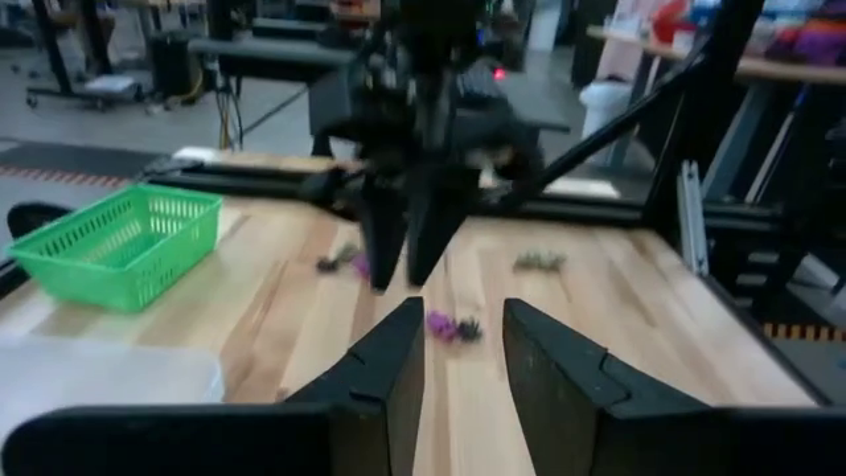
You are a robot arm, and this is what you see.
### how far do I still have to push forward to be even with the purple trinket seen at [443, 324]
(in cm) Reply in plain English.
Along the tool axis, the purple trinket seen at [443, 324] sits beyond the tool tip by 24.9 cm.

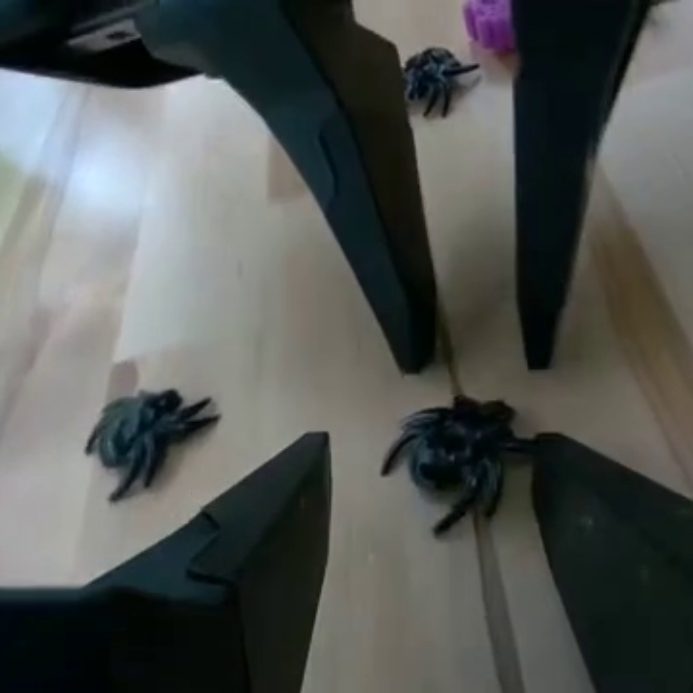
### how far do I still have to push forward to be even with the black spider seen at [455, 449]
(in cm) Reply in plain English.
Along the tool axis, the black spider seen at [455, 449] sits beyond the tool tip by 0.6 cm.

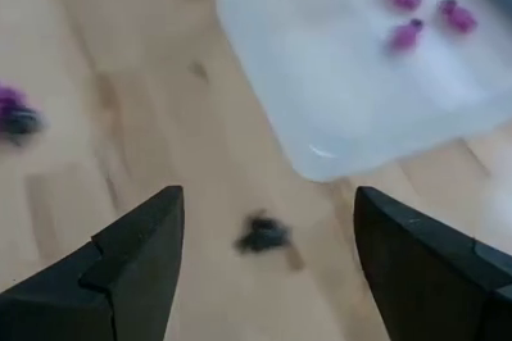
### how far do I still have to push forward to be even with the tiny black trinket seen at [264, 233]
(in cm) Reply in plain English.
Along the tool axis, the tiny black trinket seen at [264, 233] sits beyond the tool tip by 10.9 cm.

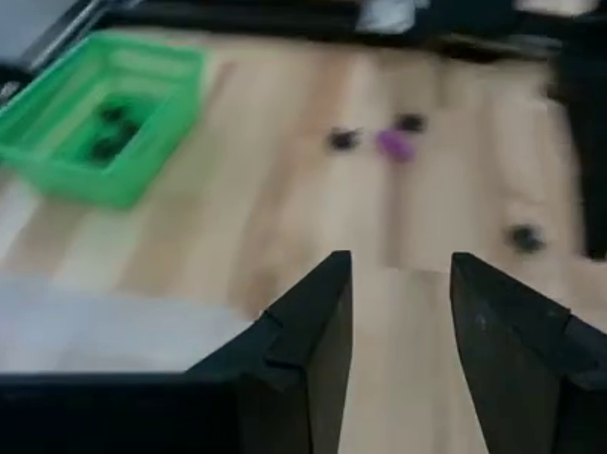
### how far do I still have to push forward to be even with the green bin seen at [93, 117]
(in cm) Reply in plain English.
Along the tool axis, the green bin seen at [93, 117] sits beyond the tool tip by 32.5 cm.

